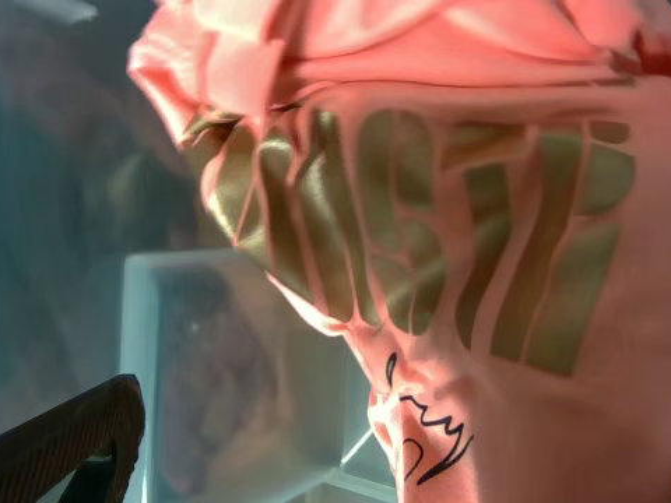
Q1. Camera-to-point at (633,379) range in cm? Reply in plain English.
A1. It's about 6.5 centimeters away.

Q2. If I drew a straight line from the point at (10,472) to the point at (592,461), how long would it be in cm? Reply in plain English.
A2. Somewhere around 8.3 centimeters.

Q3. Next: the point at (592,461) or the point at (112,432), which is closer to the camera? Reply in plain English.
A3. The point at (592,461) is closer.

